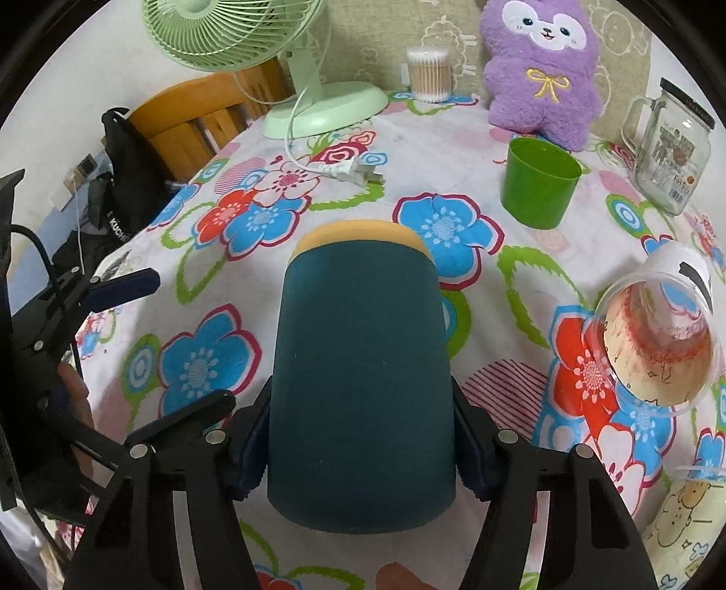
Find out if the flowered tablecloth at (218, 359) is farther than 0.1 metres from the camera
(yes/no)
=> Yes
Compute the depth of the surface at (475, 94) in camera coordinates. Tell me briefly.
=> 0.282 metres, roughly.
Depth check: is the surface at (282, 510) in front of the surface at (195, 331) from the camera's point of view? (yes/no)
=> Yes
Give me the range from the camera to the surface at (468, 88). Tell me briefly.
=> About 0.278 metres.
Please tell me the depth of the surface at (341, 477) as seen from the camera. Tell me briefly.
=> 0.066 metres.
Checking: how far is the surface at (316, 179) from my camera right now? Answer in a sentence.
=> It's 0.222 metres away.
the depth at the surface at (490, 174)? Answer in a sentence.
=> I'd say 0.192 metres.
